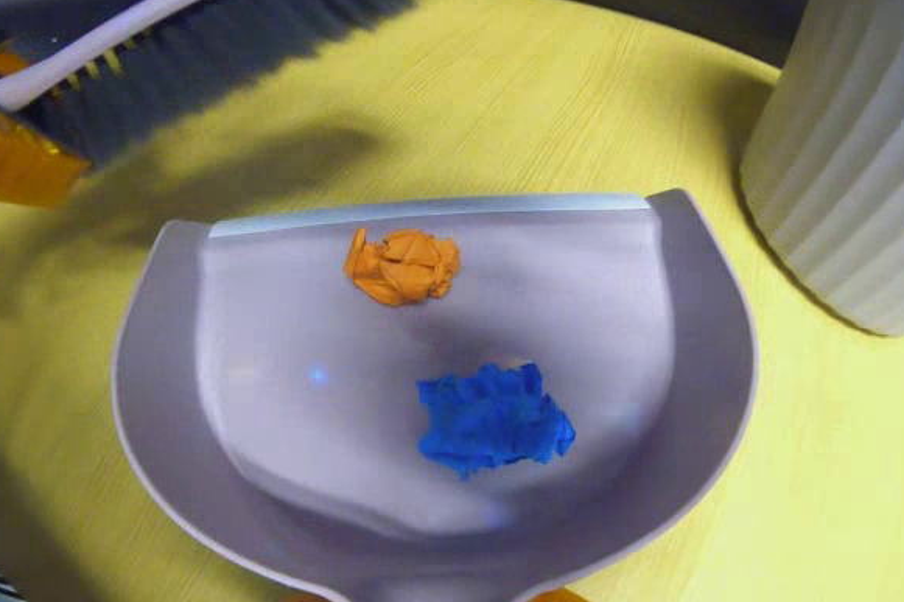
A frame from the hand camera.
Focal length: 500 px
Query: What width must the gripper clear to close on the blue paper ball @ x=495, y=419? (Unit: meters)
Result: Close to 0.044m.
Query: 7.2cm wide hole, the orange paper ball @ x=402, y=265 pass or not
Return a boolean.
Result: true
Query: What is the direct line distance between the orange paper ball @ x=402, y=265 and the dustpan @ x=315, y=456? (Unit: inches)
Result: I'd say 3.2in.
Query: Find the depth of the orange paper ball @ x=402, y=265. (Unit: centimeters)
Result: About 17.0cm from the camera.
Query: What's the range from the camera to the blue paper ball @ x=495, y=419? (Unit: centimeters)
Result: Close to 15.3cm.
